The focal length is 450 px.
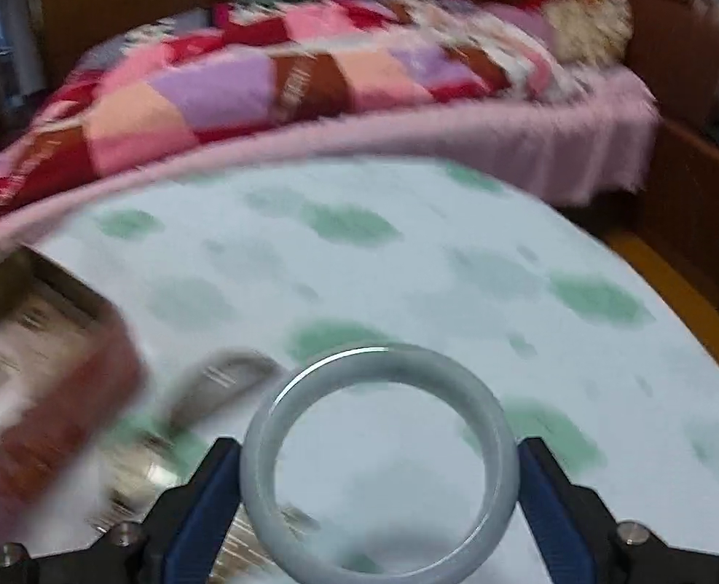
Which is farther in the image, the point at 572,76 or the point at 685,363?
the point at 572,76

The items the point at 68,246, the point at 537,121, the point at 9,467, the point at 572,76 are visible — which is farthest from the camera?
the point at 572,76

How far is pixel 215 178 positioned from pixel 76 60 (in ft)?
10.368

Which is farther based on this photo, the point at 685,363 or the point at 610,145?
the point at 610,145

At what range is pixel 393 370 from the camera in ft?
0.429

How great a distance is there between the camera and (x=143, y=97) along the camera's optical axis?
79.3 cm

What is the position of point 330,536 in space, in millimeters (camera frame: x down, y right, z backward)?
(105, -13, -172)

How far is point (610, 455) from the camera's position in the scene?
18.7 cm

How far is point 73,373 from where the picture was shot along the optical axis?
18.6 centimetres

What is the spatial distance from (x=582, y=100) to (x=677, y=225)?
0.525 metres

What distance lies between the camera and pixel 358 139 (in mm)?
905

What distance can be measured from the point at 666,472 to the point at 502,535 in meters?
0.146

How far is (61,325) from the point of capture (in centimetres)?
26.1

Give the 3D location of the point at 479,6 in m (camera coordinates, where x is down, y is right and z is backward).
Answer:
(-1.375, 0.553, -1.763)

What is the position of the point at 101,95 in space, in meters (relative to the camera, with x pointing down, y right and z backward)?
(-0.511, -0.652, -0.918)

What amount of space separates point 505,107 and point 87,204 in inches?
39.46

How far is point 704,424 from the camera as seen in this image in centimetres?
18.9

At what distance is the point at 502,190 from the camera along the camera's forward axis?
0.374 meters

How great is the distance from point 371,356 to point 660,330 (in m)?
0.224

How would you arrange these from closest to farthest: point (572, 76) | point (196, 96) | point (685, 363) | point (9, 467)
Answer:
point (9, 467) → point (685, 363) → point (196, 96) → point (572, 76)

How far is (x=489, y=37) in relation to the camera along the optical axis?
120.3 cm

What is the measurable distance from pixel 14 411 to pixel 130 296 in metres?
0.117

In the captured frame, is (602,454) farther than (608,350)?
No
